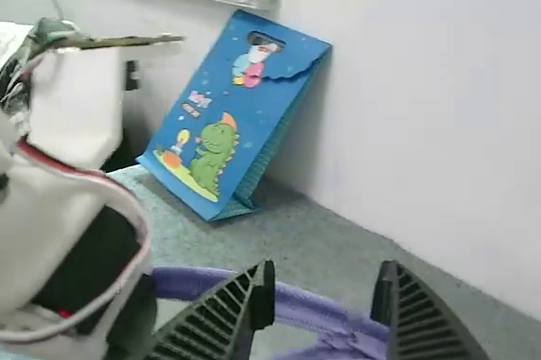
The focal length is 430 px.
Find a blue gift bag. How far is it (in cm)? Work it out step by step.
Location: (237, 114)
Opposite edges: (185, 203), (276, 22)
Size in the image = √((276 − 185)² + (203 − 22)²) = 203 px
Real size ≈ 28.7 cm
Distance from the camera = focal length × real size / size in the image = 430 × 28.7 / 203 = 60.8 cm
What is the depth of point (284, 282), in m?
0.452
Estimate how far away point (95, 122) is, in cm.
14.1
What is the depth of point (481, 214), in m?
0.455
